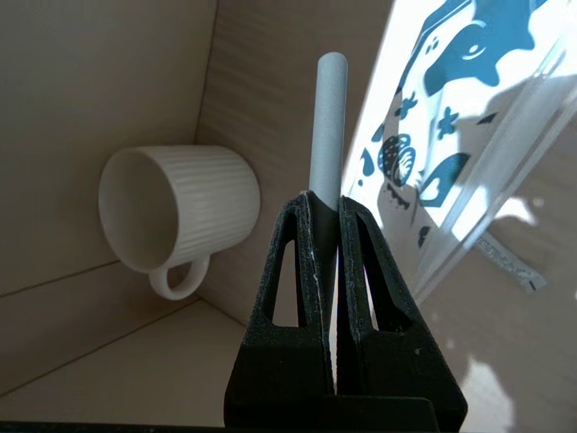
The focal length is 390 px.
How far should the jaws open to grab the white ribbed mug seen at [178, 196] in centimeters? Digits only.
11.7

